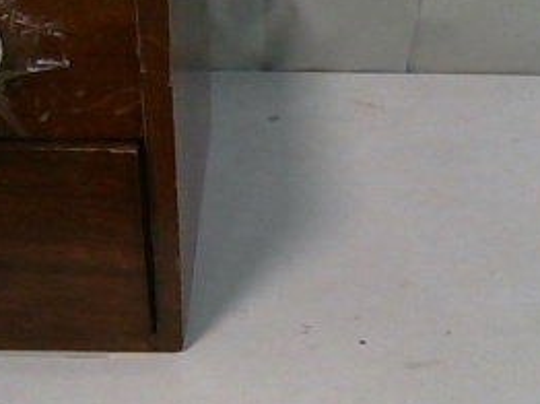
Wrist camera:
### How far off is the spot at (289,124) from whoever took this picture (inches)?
23.7 in

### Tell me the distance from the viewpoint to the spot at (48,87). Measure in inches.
12.5 in

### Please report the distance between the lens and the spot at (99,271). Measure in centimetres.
36.2 cm

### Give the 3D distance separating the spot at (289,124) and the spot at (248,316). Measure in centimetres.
21.5 cm

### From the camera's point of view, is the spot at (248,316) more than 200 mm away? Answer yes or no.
yes

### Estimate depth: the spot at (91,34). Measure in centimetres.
30.8 cm

